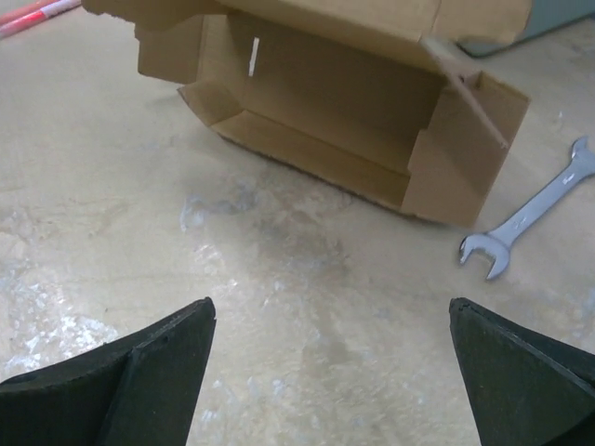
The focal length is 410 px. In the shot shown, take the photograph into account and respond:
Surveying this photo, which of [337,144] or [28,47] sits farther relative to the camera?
[28,47]

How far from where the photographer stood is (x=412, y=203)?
25.4 cm

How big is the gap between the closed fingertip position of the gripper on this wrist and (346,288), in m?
0.12

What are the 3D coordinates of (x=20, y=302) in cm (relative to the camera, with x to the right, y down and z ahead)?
(-17.8, 5.2, 27.8)

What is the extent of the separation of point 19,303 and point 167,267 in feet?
0.31

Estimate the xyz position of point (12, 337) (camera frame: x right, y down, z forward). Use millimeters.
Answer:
(-175, 71, 264)

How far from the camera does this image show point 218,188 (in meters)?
0.32

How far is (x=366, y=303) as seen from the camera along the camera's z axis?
0.836 ft

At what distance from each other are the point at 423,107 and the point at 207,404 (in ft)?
0.77

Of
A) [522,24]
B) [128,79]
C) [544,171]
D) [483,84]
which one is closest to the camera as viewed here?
[522,24]

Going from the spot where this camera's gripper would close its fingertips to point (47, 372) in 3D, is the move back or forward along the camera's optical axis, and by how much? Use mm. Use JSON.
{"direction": "back", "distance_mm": 61}

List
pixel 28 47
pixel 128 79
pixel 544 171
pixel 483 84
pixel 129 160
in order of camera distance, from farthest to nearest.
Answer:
pixel 28 47, pixel 128 79, pixel 129 160, pixel 544 171, pixel 483 84

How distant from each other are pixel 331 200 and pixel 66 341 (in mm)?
194

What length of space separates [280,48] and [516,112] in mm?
181

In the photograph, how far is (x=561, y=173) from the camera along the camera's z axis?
0.29 meters

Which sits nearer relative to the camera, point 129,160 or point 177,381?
point 177,381

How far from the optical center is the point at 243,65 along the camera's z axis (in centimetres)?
33.2

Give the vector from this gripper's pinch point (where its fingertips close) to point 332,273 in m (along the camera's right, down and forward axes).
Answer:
(0.011, 0.006, 0.121)

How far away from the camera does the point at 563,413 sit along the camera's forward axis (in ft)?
0.23

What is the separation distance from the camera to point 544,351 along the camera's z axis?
0.09m

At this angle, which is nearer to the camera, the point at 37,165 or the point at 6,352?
the point at 6,352

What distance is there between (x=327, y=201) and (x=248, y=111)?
105mm

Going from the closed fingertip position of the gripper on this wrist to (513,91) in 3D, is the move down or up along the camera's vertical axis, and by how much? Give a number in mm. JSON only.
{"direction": "up", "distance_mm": 102}

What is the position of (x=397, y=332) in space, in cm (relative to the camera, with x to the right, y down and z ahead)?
(6.2, 6.7, 24.3)

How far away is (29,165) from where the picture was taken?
0.34 meters

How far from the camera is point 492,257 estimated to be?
26.0cm
